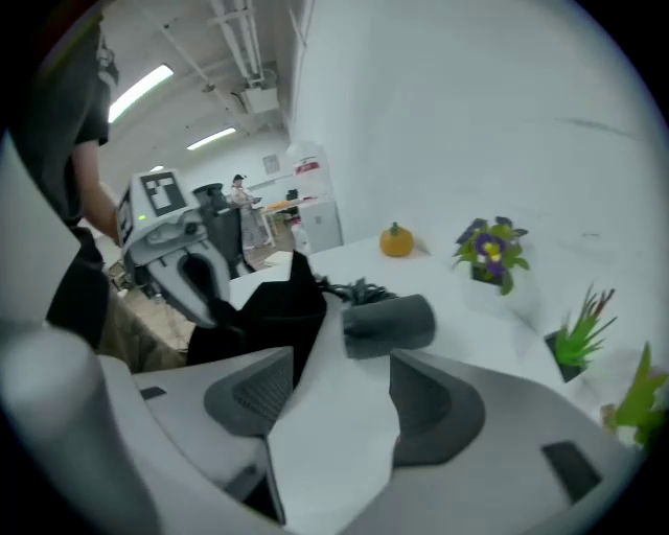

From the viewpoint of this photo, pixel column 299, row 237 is 2.313 m away.
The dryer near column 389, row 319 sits 0.178 m from the camera.
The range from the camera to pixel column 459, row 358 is 0.170 m.
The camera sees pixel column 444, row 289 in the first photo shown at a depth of 0.284 m.
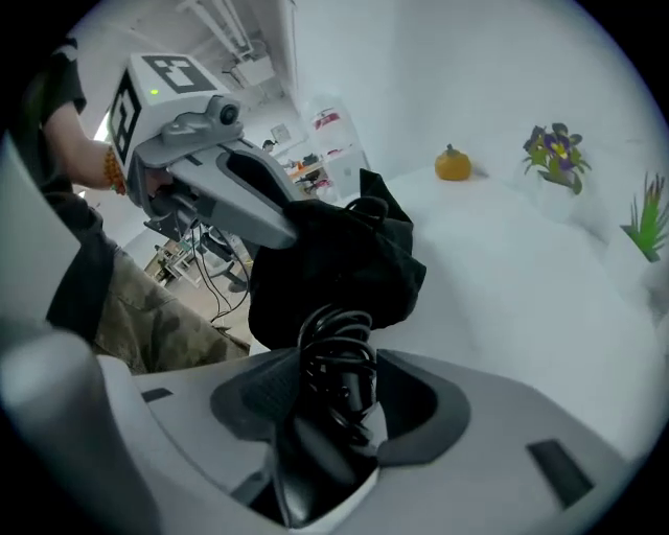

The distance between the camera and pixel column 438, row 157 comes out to 0.329 m.
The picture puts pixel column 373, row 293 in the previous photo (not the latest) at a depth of 0.242 m.
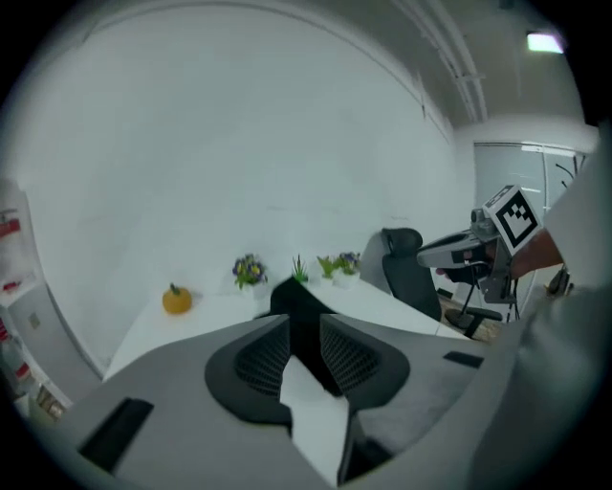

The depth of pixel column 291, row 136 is 0.467 m.
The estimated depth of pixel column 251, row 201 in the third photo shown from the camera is 0.471 m.
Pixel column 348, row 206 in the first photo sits 0.948 m from the camera.
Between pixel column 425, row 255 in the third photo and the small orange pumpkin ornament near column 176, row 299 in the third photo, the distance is 0.610 m.
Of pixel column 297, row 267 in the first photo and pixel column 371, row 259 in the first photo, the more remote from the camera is pixel column 371, row 259 in the first photo.
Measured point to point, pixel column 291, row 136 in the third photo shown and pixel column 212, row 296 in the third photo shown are 0.666 m apart.
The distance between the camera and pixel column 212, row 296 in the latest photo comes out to 0.470 m.
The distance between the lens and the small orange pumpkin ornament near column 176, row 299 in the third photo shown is 0.339 m.
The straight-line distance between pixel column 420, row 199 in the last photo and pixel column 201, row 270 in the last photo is 1.429 m.
